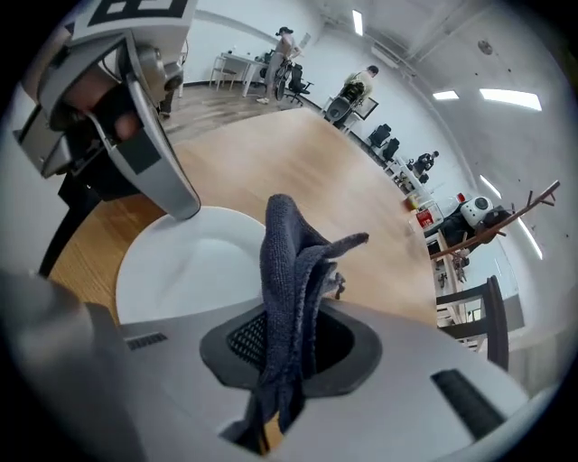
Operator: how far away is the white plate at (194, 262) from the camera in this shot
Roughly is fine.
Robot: about 10 cm
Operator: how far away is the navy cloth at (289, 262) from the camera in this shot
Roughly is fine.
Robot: about 8 cm
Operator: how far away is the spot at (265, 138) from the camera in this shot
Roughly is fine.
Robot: about 23 cm
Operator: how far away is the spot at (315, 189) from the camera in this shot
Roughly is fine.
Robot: about 22 cm
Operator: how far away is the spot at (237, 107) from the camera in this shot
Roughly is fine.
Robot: about 172 cm
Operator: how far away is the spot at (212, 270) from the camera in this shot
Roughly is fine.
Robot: about 10 cm
